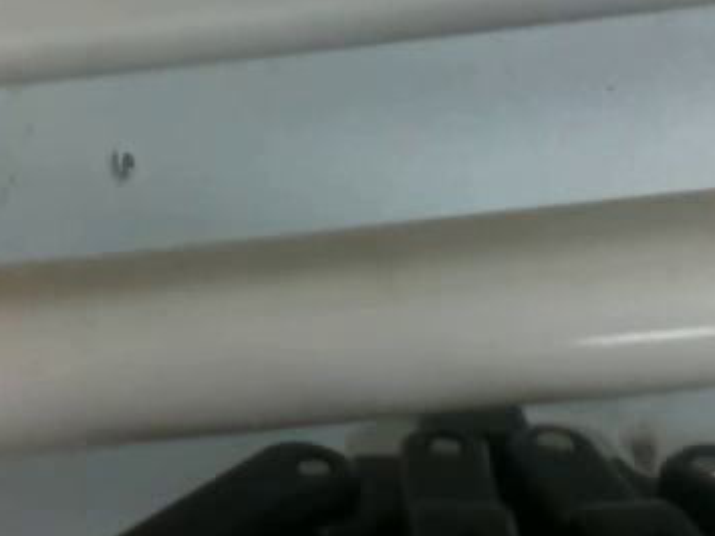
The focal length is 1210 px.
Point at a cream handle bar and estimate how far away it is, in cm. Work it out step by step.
Location: (248, 333)
Edges: (240, 248), (257, 427)
Size in the image = √((257 - 240)² + (427 - 248)²) = 180 px
Actual size ≈ 2.1 cm
Distance = focal length × actual size / size in the image = 1210 × 2.1 / 180 = 14.1 cm
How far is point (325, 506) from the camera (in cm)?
12.7
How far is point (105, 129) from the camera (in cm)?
27.9
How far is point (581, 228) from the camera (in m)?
0.141
